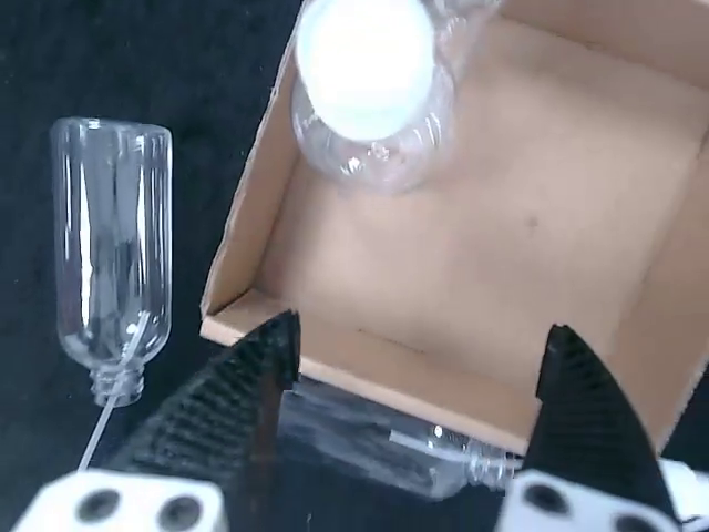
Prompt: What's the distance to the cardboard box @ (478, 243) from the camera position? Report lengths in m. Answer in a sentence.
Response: The distance between the lens and the cardboard box @ (478, 243) is 0.211 meters.

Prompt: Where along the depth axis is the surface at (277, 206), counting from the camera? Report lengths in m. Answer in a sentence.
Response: In this image, the depth of the surface at (277, 206) is roughly 0.212 meters.

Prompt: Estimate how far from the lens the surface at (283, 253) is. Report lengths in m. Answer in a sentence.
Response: The distance from the camera to the surface at (283, 253) is 0.218 meters.

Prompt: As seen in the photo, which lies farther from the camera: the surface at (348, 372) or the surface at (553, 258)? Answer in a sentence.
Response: Of the surface at (348, 372) and the surface at (553, 258), the one with the larger depth is the surface at (553, 258).

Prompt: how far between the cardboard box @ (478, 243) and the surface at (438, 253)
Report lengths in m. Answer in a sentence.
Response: In the real scene, the cardboard box @ (478, 243) and the surface at (438, 253) are separated by 0.017 meters, point to point.

